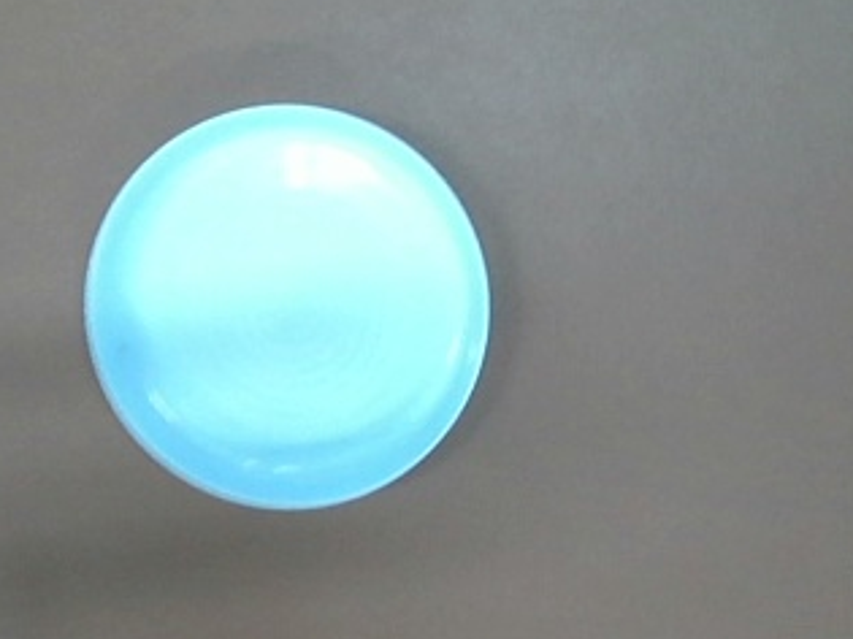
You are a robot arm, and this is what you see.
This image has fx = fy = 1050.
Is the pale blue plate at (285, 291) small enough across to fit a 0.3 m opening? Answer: Yep
